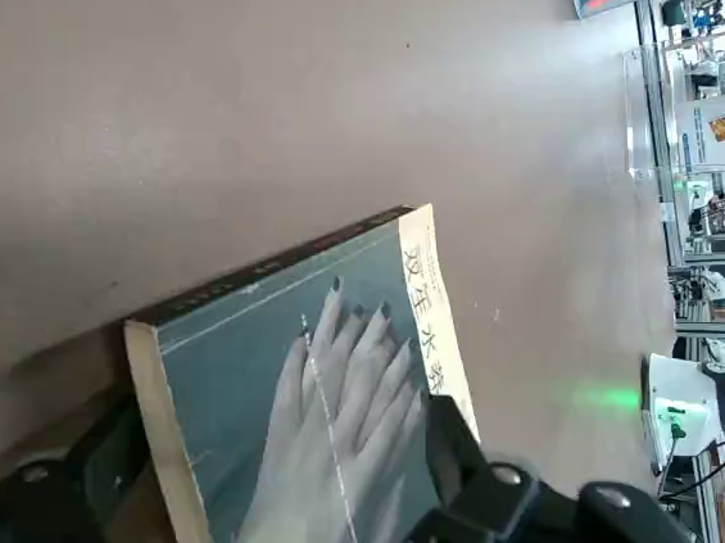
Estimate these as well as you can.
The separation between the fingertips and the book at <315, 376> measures 33 mm.
